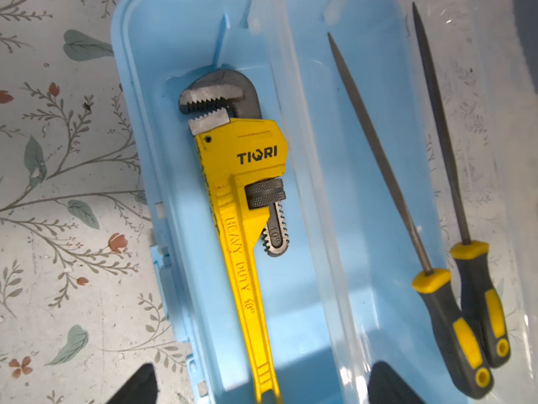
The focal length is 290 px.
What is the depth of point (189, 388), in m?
0.203
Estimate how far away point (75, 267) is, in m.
0.184
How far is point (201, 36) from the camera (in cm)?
16.6
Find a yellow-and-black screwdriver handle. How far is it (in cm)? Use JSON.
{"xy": [458, 344], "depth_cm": 14.4}
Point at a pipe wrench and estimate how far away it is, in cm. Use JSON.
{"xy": [241, 142], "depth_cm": 18.3}
